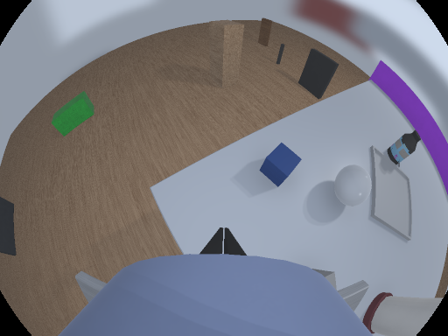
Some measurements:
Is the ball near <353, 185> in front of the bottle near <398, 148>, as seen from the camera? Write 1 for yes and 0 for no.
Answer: 1
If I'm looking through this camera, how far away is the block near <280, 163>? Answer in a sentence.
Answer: From where the picture was taken, the block near <280, 163> is about 200 mm away.
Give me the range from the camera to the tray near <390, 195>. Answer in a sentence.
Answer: Along the camera's viewing axis, the tray near <390, 195> is 217 mm out.
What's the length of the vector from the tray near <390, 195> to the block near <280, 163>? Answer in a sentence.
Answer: The block near <280, 163> lies at a distance from the tray near <390, 195> of about 319 mm.
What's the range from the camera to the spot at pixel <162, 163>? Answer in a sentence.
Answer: Along the camera's viewing axis, the spot at pixel <162, 163> is 1016 mm out.
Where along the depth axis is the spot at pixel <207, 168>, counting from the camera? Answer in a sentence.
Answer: The spot at pixel <207, 168> sits 237 mm from the camera.
